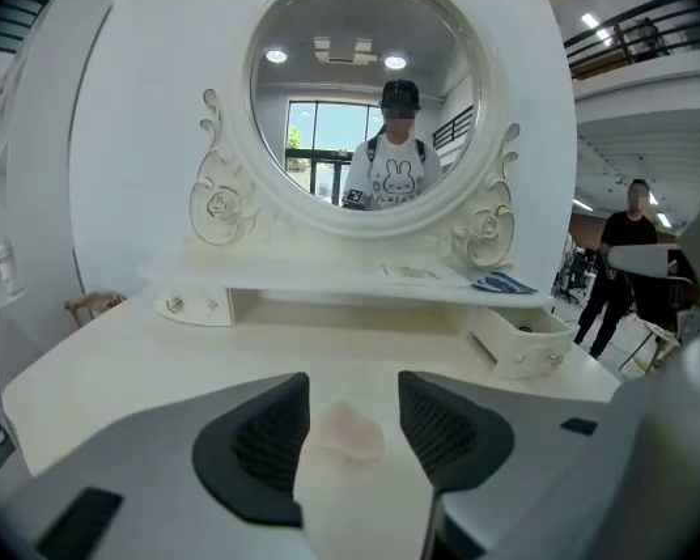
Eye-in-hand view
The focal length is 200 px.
Q1. Which is nearer to the camera, would you say: point (421, 213) or the drawer at (527, 343)?
A1. Pretty sure it's the drawer at (527, 343).

Q2. What's the camera's distance to point (247, 343) in mm?
A2. About 261 mm from the camera.

Q3. How much further away from here is point (321, 302) than point (471, 315) in mm?
A3. Estimated 82 mm.

Q4. Where along the depth axis is point (319, 267), counting from the camera in mm?
A4. The camera is 323 mm from point (319, 267).

Q5. From this vantage point, how far off is point (493, 191) in mm?
A5. Point (493, 191) sits about 314 mm away.

Q6. From where this photo was taken, how far away is point (467, 285) in mm?
A6. Its depth is about 288 mm.

Q7. What is the direct line distance between point (467, 285) and the drawer at (527, 343) in mm?
A7. That's roughly 123 mm.

